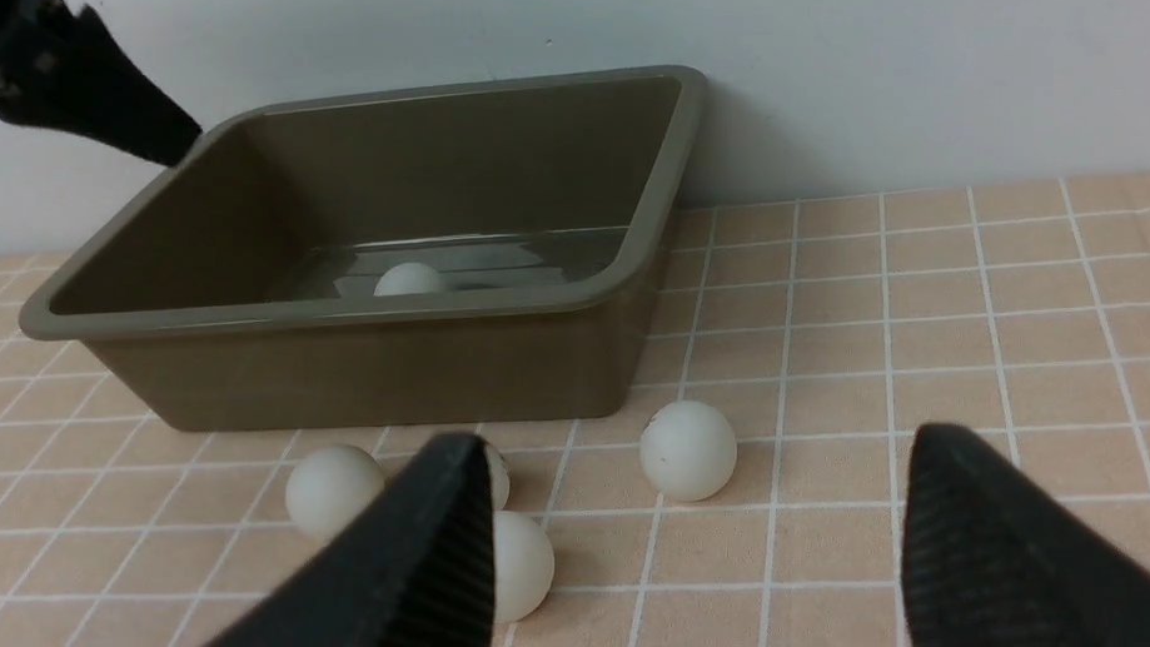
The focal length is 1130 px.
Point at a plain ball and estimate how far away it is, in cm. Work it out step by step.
Location: (686, 442)
Endpoints: (688, 401), (688, 501)
Size in pixels = 501 − 401 = 100 px
True size ≈ 4.0 cm
Distance from the camera = focal length × true size ÷ size in pixels = 1130 × 4.0 ÷ 100 = 45.2 cm
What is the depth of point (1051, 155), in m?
0.627
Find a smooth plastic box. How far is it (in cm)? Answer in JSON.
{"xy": [502, 182], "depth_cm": 67.2}
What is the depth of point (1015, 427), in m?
0.470
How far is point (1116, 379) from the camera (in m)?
0.482
